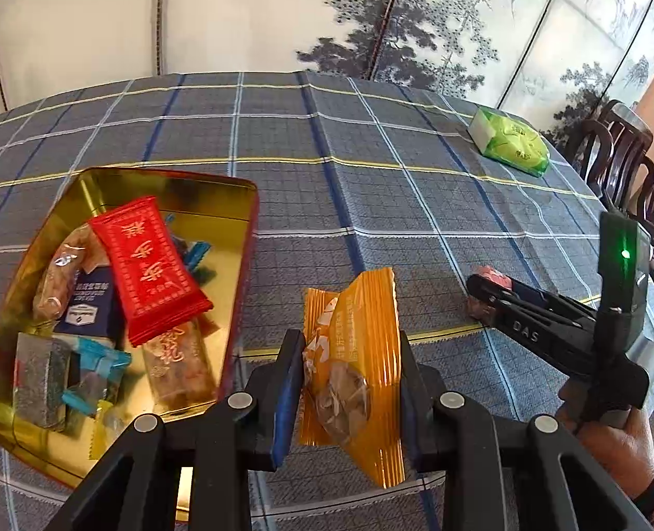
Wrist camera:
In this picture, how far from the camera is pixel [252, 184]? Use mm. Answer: The depth is 241 mm.
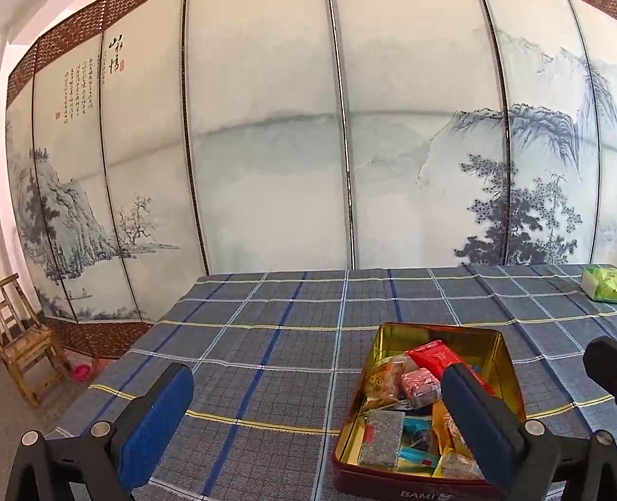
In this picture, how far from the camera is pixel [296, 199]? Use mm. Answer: The depth is 876 mm.
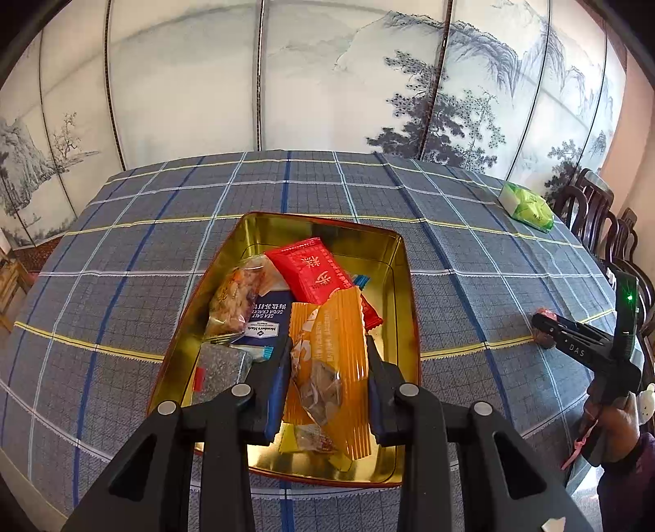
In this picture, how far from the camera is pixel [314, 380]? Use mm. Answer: The depth is 96 mm.
